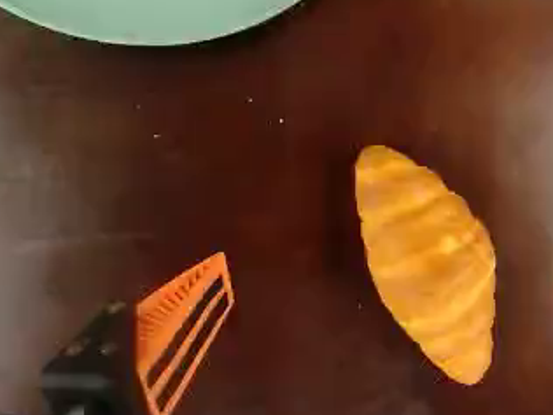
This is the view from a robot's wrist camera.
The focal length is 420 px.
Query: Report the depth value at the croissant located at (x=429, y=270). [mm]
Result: Around 199 millimetres.
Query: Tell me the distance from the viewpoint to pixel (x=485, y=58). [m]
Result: 0.223 metres or so.
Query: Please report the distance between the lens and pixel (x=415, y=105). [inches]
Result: It's about 9.2 inches away.
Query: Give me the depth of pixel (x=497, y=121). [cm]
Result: It's roughly 22.7 centimetres from the lens.
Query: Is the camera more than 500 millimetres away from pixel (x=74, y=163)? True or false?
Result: False
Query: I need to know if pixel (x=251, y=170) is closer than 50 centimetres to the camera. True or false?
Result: True
